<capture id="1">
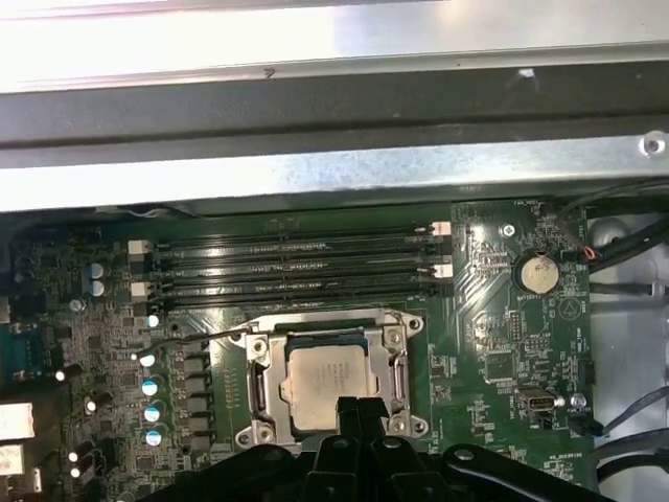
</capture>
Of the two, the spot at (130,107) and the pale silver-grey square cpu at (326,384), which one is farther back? The pale silver-grey square cpu at (326,384) lies farther out.
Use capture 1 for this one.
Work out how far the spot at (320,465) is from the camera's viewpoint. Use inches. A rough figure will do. The camera is 4 in from the spot at (320,465).
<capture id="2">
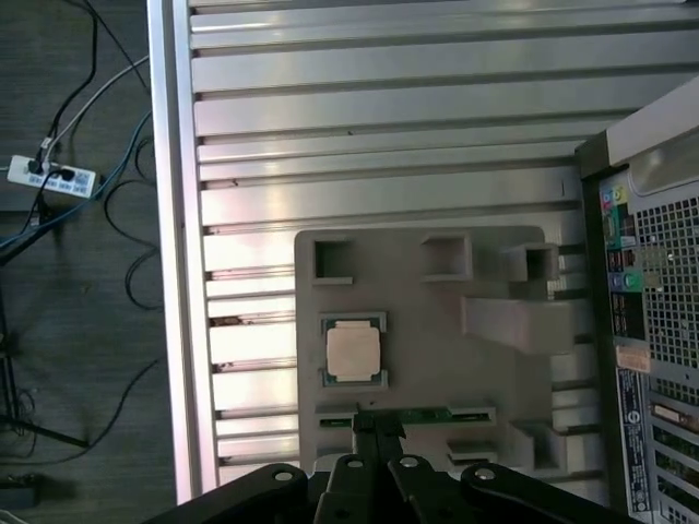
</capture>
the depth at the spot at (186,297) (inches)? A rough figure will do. Approximately 15 in.
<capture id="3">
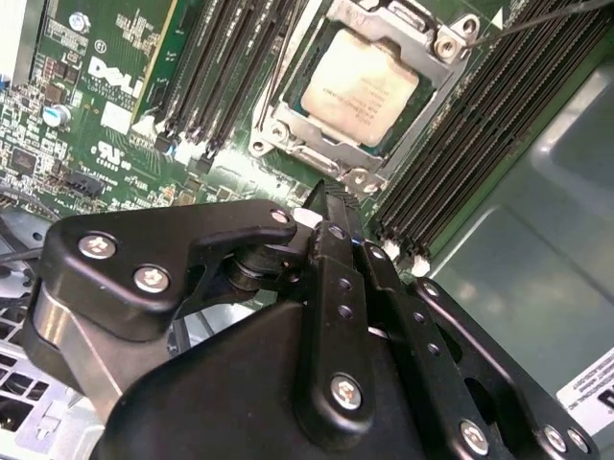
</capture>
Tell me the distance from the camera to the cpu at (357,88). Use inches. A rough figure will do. The cpu at (357,88) sits about 7 in away.
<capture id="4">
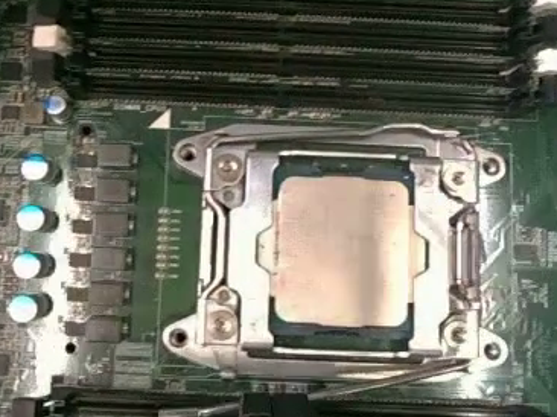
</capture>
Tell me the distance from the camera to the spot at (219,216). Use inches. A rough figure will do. Maybe 7 in.
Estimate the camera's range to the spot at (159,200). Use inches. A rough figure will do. Around 7 in.
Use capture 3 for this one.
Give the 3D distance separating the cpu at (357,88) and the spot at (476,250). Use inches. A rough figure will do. Just about 4 in.
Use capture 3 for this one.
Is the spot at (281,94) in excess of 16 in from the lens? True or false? False.
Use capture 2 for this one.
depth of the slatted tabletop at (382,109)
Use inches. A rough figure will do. Somewhere near 15 in.
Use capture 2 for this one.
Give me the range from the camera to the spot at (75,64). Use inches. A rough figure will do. Maybe 48 in.
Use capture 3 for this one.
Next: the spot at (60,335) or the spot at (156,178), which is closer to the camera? The spot at (60,335), I think.
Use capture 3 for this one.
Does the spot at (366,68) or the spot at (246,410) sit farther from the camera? Looks like the spot at (366,68).
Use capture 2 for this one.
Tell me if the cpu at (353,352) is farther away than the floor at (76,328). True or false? False.
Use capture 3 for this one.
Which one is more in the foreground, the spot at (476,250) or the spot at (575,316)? Looks like the spot at (575,316).
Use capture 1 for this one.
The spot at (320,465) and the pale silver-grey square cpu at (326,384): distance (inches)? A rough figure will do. Estimated: 4 in.
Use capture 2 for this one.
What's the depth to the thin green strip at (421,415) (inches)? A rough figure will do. I'd estimate 14 in.
